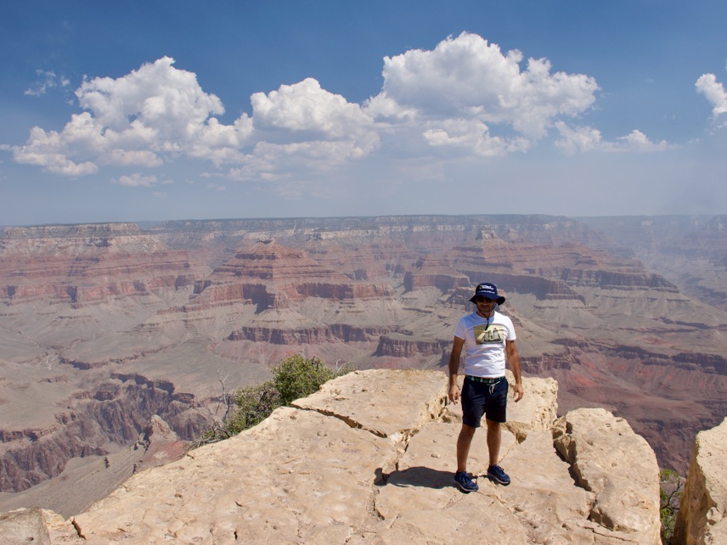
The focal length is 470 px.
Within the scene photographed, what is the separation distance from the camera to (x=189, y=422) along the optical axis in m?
72.2

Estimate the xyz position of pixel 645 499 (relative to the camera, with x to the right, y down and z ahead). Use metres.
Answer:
(3.90, 3.16, 6.52)

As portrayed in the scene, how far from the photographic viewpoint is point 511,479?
290 inches

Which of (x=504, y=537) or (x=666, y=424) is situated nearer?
(x=504, y=537)

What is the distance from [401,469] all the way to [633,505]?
335 centimetres

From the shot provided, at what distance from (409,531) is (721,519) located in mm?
4295

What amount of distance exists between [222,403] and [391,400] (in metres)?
71.3

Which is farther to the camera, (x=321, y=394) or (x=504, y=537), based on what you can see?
(x=321, y=394)

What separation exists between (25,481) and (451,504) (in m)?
79.5

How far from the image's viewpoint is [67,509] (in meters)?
37.2

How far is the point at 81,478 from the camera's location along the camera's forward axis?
4513cm

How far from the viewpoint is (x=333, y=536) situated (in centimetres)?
599

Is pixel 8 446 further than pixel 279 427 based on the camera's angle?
Yes

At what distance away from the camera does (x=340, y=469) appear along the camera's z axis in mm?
7728

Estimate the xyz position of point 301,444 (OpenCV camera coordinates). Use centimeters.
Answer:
(-116, 322, 871)

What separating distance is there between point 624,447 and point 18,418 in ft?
303

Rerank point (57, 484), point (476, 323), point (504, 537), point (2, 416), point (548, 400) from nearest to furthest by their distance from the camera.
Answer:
point (504, 537)
point (476, 323)
point (548, 400)
point (57, 484)
point (2, 416)

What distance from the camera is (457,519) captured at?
20.5ft

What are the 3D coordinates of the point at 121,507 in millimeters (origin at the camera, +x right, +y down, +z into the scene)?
(-3496, 3416, 6761)

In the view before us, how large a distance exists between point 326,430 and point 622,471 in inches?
203

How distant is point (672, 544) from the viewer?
7682 millimetres

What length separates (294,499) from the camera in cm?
691

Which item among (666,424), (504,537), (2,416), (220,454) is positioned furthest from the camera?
(2,416)
